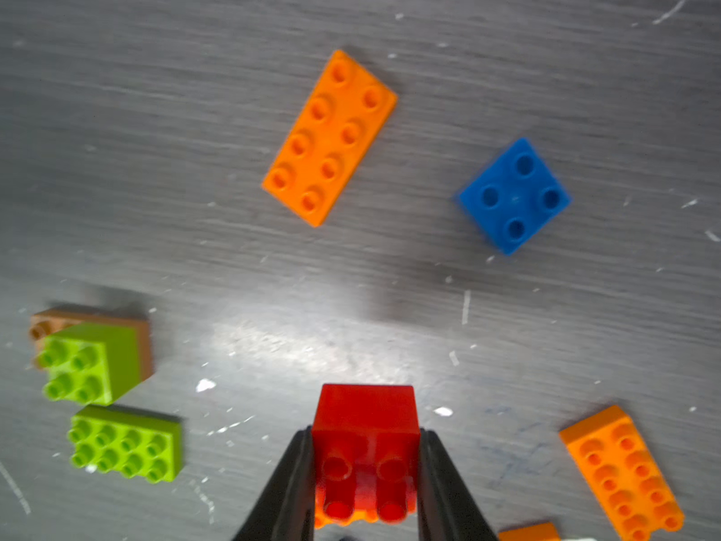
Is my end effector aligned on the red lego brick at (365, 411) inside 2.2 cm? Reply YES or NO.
YES
